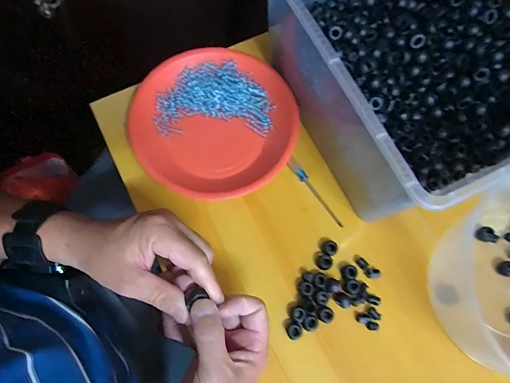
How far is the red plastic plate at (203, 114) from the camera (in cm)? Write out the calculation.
Endpoints: (126, 123), (300, 123)
Physical span: about 21.6 cm
Apparent span = 300 - 126 = 174 px
Focal length: about 350 px
Depth = focal length * physical span / apparent span = 350 * 21.6 / 174 = 43.4 cm
